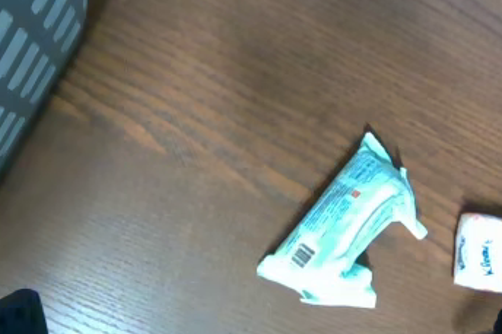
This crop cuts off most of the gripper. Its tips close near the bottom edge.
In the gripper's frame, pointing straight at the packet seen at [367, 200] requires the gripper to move down.
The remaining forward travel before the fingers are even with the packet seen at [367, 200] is 19.8 cm.
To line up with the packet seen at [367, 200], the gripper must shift right.
